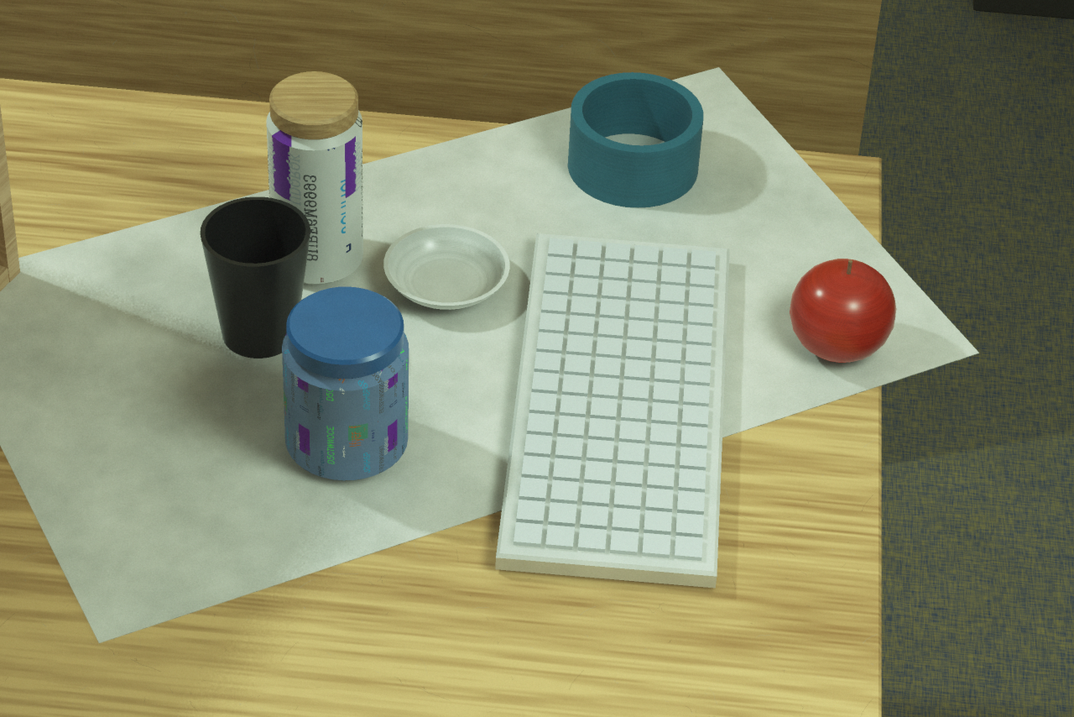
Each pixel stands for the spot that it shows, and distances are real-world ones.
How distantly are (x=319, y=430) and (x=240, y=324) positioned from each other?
0.407 ft

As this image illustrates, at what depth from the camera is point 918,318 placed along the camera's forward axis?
1.75 m

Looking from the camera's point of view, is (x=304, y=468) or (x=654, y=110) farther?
(x=654, y=110)

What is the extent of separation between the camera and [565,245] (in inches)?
69.35

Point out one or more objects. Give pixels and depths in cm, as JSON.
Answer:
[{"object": "keyboard", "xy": [618, 413], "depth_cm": 164.7}, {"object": "cup", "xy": [255, 270], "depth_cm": 163.0}]

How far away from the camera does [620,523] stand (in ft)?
5.16

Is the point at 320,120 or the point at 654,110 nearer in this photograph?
the point at 320,120

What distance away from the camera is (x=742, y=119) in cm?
190.1

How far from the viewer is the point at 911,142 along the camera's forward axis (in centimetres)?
292.5

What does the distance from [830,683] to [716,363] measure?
25.9cm

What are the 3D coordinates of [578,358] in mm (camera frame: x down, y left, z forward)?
(0, -26, 1679)

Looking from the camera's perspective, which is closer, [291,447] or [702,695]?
[702,695]

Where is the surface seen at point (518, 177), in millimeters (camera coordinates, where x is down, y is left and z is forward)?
(-126, 13, 1841)

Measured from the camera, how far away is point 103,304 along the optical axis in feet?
5.66

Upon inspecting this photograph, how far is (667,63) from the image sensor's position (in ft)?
7.29

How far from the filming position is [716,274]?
1.75m

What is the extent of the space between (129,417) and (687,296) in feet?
1.22

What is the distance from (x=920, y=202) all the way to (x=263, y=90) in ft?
2.83
